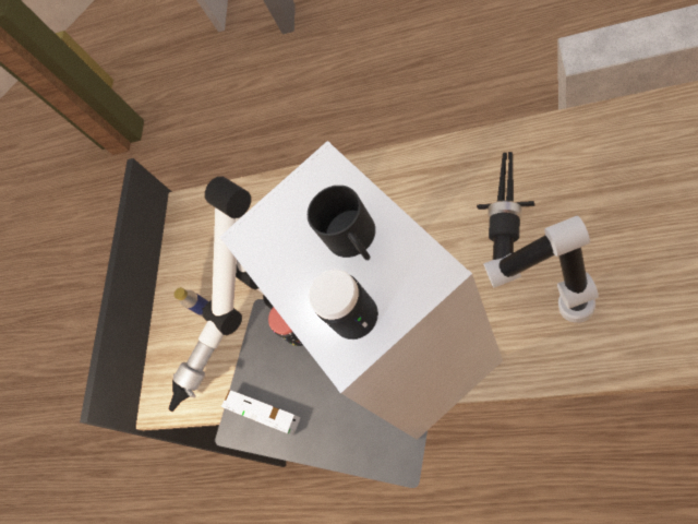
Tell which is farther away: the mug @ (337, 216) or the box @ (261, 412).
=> box
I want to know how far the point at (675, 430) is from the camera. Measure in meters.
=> 1.8
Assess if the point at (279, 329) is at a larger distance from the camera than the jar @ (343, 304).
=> Yes.
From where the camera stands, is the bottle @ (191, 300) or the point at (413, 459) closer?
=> point at (413, 459)
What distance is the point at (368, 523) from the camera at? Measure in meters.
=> 2.0
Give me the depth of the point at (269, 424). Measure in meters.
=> 1.3
